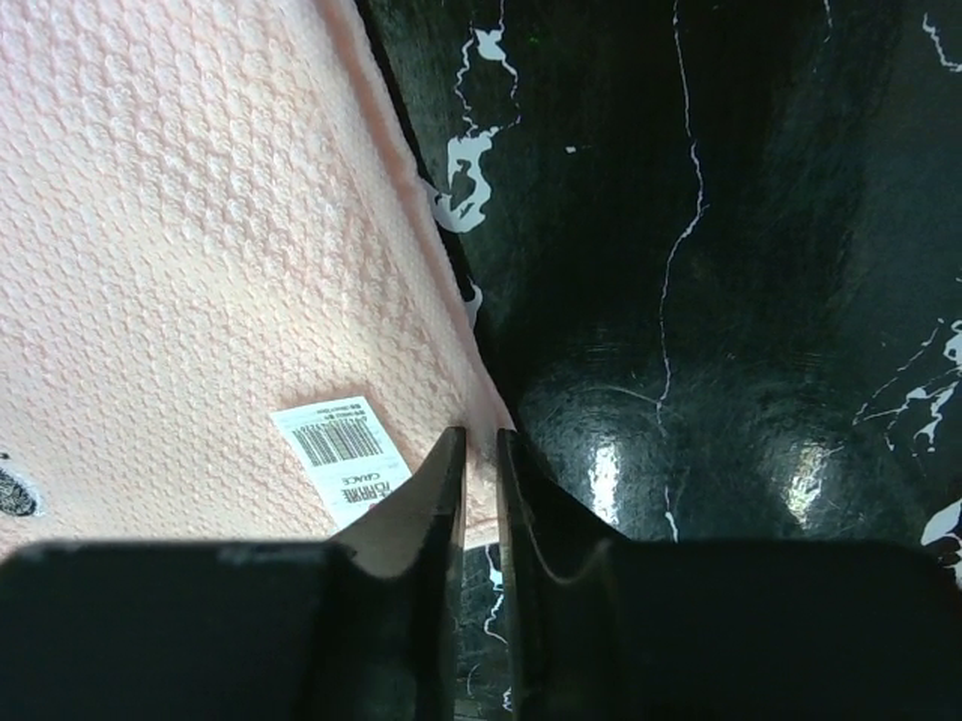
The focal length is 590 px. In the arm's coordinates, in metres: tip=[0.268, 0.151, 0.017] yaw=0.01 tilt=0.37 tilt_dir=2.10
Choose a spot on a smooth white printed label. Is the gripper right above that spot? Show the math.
Smooth white printed label: at (352, 461)
Going straight down, the gripper lands at: (480, 441)
Offset right in the picture ≈ -0.037 m
Offset up in the picture ≈ -0.014 m
Picture right, in the arm's axes = (cos(yaw), sin(yaw)) = (cos(0.01), sin(0.01)) = (1.000, 0.010)
Picture up, in the arm's axes = (-sin(yaw), cos(yaw)) = (-0.010, 1.000)
Move = offset right · picture right + offset up · picture up = -0.037 · (1.000, 0.010) + (-0.014) · (-0.010, 1.000) = (-0.037, -0.014) m
Goal = tip + move = (0.268, 0.151) + (-0.037, -0.014) = (0.231, 0.137) m
Distance to move = √((-0.037)² + (-0.014)²) = 0.040 m
Lined up (within 0.02 m)? 0.040 ≥ 0.02, so no
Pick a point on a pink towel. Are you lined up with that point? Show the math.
Pink towel: at (226, 262)
Going straight down, the gripper lands at: (480, 441)
Offset right in the picture ≈ -0.059 m
Offset up in the picture ≈ 0.045 m
Picture right, in the arm's axes = (cos(yaw), sin(yaw)) = (cos(0.01), sin(0.01)) = (1.000, 0.010)
Picture up, in the arm's axes = (-sin(yaw), cos(yaw)) = (-0.010, 1.000)
Move = offset right · picture right + offset up · picture up = -0.059 · (1.000, 0.010) + 0.045 · (-0.010, 1.000) = (-0.059, 0.044) m
Goal = tip + move = (0.268, 0.151) + (-0.059, 0.044) = (0.209, 0.195) m
Distance to move = √((-0.059)² + 0.044²) = 0.074 m
Lined up (within 0.02 m)? 0.074 ≥ 0.02, so no
